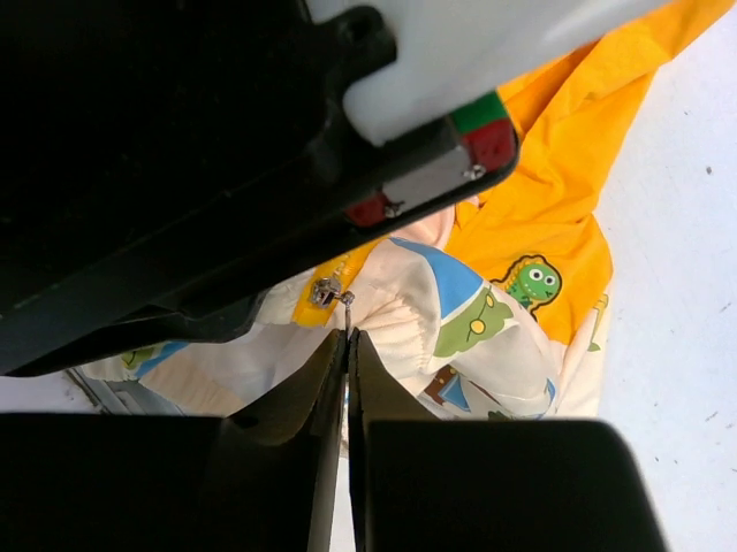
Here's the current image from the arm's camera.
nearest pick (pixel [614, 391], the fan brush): fan brush not visible
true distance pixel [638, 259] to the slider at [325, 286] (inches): 14
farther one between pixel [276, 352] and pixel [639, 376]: pixel [639, 376]
